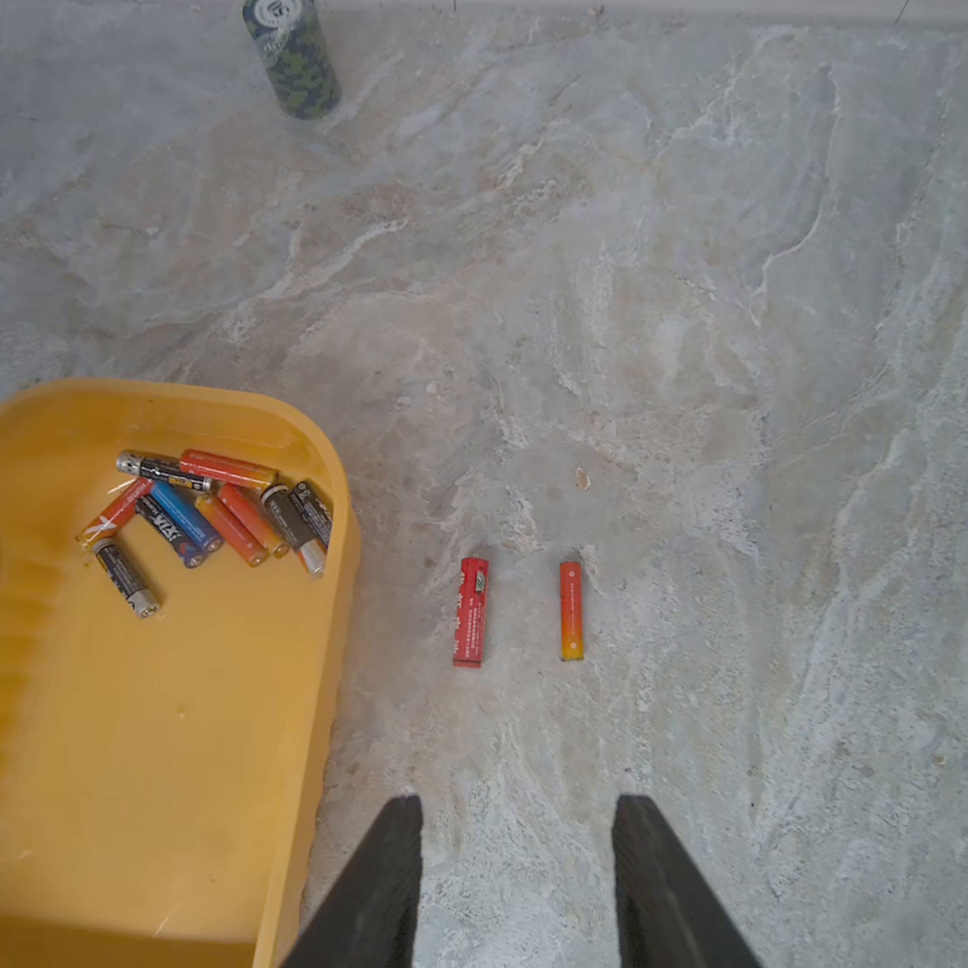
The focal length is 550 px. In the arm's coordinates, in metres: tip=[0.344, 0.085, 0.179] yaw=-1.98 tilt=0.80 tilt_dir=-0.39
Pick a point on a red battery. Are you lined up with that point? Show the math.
Red battery: pixel (471, 593)
Going straight down, the gripper lands at: (525, 751)
Offset right in the image: about -0.026 m
Offset up in the image: about 0.065 m
Image right, in the arm's axes = (cos(yaw), sin(yaw)) = (cos(-1.98), sin(-1.98)) = (-0.398, -0.917)
Image up, in the arm's axes = (-sin(yaw), cos(yaw)) = (0.917, -0.398)
Move = offset right * image right + offset up * image up = -0.026 * (-0.398, -0.917) + 0.065 * (0.917, -0.398) = (0.070, -0.002) m
Target = tip + move = (0.344, 0.085) + (0.070, -0.002) = (0.414, 0.083) m
Length of the move = sqrt(0.070^2 + (-0.002)^2) = 0.070 m
Lined up (within 0.02 m)? 0.070 >= 0.02, so no
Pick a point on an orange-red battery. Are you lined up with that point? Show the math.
Orange-red battery: pixel (570, 566)
Going straight down, the gripper lands at: (525, 751)
Offset right in the image: about 0.022 m
Offset up in the image: about 0.078 m
Image right, in the arm's axes = (cos(yaw), sin(yaw)) = (cos(-1.98), sin(-1.98)) = (-0.398, -0.917)
Image up, in the arm's axes = (-sin(yaw), cos(yaw)) = (0.917, -0.398)
Move = offset right * image right + offset up * image up = 0.022 * (-0.398, -0.917) + 0.078 * (0.917, -0.398) = (0.063, -0.051) m
Target = tip + move = (0.344, 0.085) + (0.063, -0.051) = (0.407, 0.034) m
Length of the move = sqrt(0.063^2 + (-0.051)^2) = 0.081 m
Lined up (within 0.02 m)? 0.081 >= 0.02, so no
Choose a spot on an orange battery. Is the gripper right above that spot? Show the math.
Orange battery: pixel (204, 463)
Going straight down, the gripper lands at: (525, 751)
Offset right in the image: about -0.160 m
Offset up in the image: about 0.123 m
Image right, in the arm's axes = (cos(yaw), sin(yaw)) = (cos(-1.98), sin(-1.98)) = (-0.398, -0.917)
Image up, in the arm's axes = (-sin(yaw), cos(yaw)) = (0.917, -0.398)
Move = offset right * image right + offset up * image up = -0.160 * (-0.398, -0.917) + 0.123 * (0.917, -0.398) = (0.176, 0.098) m
Target = tip + move = (0.344, 0.085) + (0.176, 0.098) = (0.520, 0.183) m
Length of the move = sqrt(0.176^2 + 0.098^2) = 0.201 m
Lined up (within 0.02 m)? 0.201 >= 0.02, so no
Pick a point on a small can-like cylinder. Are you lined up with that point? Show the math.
Small can-like cylinder: pixel (110, 555)
Going straight down, the gripper lands at: (525, 751)
Offset right in the image: about -0.206 m
Offset up in the image: about 0.082 m
Image right, in the arm's axes = (cos(yaw), sin(yaw)) = (cos(-1.98), sin(-1.98)) = (-0.398, -0.917)
Image up, in the arm's axes = (-sin(yaw), cos(yaw)) = (0.917, -0.398)
Move = offset right * image right + offset up * image up = -0.206 * (-0.398, -0.917) + 0.082 * (0.917, -0.398) = (0.157, 0.156) m
Target = tip + move = (0.344, 0.085) + (0.157, 0.156) = (0.501, 0.241) m
Length of the move = sqrt(0.157^2 + 0.156^2) = 0.221 m
Lined up (within 0.02 m)? 0.221 >= 0.02, so no
